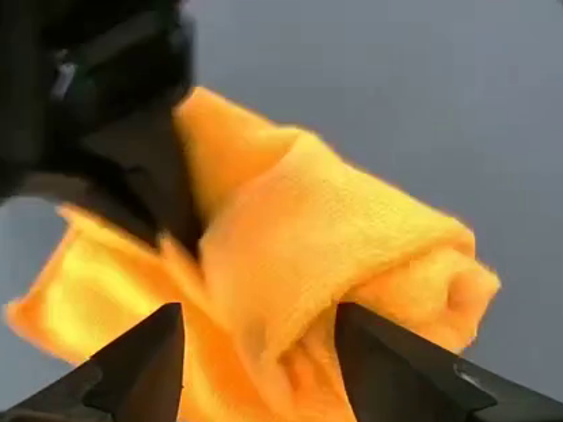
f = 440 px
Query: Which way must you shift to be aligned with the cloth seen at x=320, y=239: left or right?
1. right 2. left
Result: 1
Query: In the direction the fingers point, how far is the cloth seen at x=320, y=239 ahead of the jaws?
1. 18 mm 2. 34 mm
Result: 1
